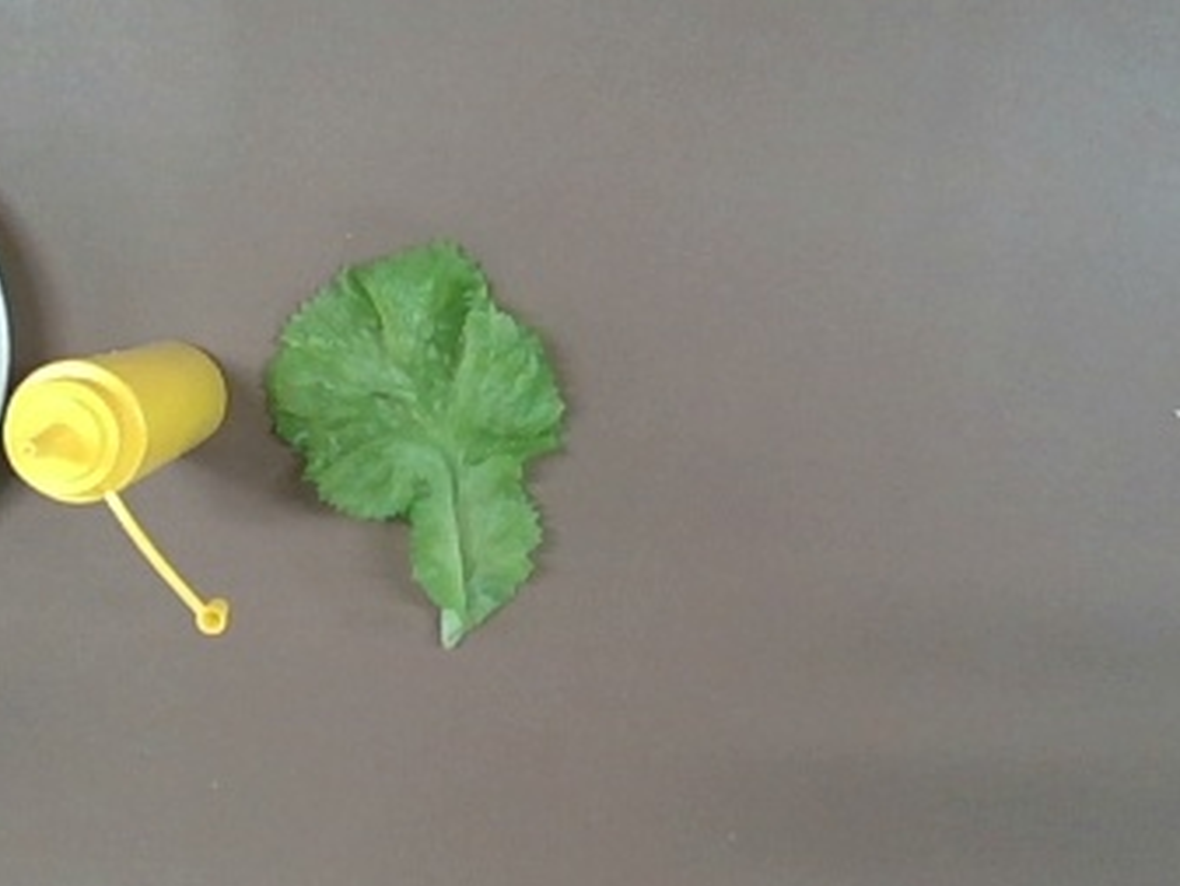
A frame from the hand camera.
Which is closest to the camera between the green lettuce leaf near (411, 397) and the yellow squeeze bottle near (103, 421)?
yellow squeeze bottle
Teleop here, how wide is the green lettuce leaf near (411, 397) so I can set the jaws? I need it in inches. Digits only.
5.5
The green lettuce leaf near (411, 397) is how far from the yellow squeeze bottle near (103, 421)? I need it in inches. Digits only.
6.4
